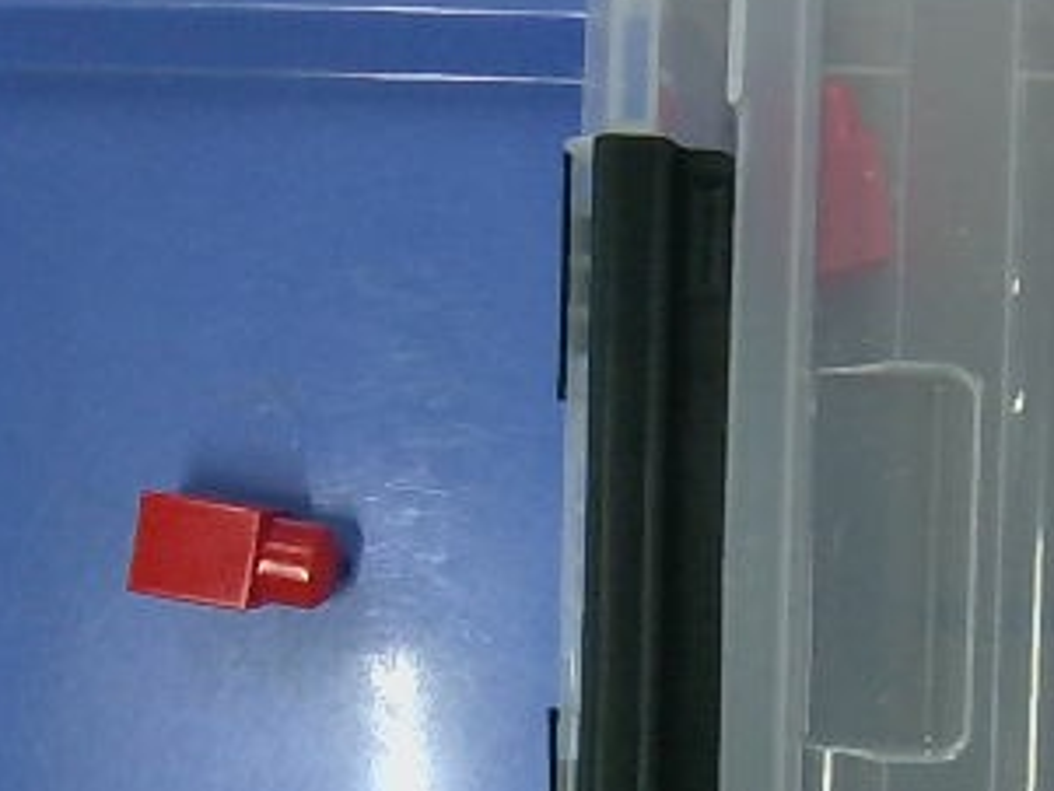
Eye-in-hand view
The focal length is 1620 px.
Q: Which image direction, right or left, takes a centred tool toward the blue tray at (169, 225)?
A: Left
Q: If one arm comes in from the left edge of the photo and another from the right, which arm is farther from the blue tray at (169, 225), left or right?
A: Right
Q: If this photo were rotated 90 degrees counterclockwise, would the red block at (208, 554) end up nearer the bottom or top?
A: Bottom
